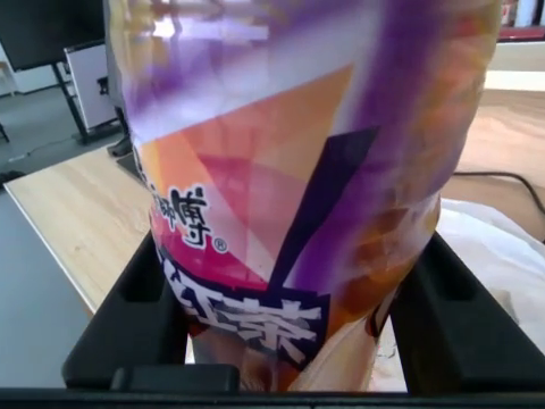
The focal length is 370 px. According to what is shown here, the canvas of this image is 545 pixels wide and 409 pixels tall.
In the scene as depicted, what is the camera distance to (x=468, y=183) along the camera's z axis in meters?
0.522

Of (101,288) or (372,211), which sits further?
(101,288)

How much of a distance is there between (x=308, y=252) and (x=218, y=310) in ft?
0.078

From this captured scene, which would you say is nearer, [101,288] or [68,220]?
[101,288]

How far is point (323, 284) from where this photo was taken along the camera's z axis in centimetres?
6.9

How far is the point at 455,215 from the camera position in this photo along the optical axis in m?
0.316

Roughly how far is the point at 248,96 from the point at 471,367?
0.059 m

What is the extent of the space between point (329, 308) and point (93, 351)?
1.74 inches

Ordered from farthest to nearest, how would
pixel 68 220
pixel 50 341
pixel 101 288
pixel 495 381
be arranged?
pixel 50 341 > pixel 68 220 > pixel 101 288 > pixel 495 381

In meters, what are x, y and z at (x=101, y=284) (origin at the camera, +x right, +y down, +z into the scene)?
(-0.211, 0.099, 0.448)

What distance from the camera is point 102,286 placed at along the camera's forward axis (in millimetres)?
445

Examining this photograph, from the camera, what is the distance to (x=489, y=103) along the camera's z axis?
0.476 meters

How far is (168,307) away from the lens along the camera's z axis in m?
0.077

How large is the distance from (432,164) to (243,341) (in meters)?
0.051

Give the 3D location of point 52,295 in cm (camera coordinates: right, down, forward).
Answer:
(-115.4, 48.0, 189.3)

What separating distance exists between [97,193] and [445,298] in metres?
0.705

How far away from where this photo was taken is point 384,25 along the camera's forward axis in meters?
0.049

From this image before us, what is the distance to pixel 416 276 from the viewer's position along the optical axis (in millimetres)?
87

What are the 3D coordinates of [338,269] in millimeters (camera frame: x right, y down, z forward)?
(12, 12, 68)

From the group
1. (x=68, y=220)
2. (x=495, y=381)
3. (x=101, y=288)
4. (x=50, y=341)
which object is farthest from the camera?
(x=50, y=341)

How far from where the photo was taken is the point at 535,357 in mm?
66

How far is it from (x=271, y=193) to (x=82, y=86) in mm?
1260

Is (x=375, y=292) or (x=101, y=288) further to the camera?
(x=101, y=288)
